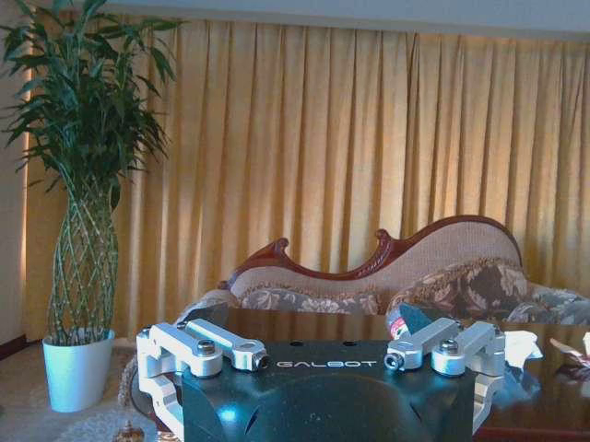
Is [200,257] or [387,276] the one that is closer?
[387,276]

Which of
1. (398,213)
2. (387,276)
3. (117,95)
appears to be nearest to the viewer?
(117,95)

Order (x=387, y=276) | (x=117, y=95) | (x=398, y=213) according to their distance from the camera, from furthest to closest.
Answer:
1. (x=398, y=213)
2. (x=387, y=276)
3. (x=117, y=95)

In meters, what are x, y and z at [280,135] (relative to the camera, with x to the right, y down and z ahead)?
(-0.110, -0.628, 2.552)

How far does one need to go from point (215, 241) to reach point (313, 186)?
0.80 m

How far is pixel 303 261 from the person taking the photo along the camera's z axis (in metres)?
2.57

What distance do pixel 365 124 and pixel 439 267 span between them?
1.15m

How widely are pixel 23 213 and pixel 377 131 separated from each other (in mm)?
2514

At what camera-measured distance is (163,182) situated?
254.6 centimetres

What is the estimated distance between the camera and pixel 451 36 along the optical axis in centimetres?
258.6

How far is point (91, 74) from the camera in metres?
1.71

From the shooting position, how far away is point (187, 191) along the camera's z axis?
2553 mm

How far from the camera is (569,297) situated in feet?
5.38

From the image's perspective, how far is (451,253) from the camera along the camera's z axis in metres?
1.98

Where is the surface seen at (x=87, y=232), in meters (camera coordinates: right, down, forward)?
(-1.062, 0.037, 1.833)

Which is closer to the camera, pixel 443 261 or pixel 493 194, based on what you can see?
pixel 443 261

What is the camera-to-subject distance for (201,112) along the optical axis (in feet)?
8.32

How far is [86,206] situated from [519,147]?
2828 mm

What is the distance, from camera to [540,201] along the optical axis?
2.62 meters

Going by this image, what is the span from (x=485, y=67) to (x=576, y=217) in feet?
4.20

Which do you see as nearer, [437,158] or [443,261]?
[443,261]

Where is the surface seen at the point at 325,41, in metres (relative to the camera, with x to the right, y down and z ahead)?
(0.206, -1.288, 2.540)

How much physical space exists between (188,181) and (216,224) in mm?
354
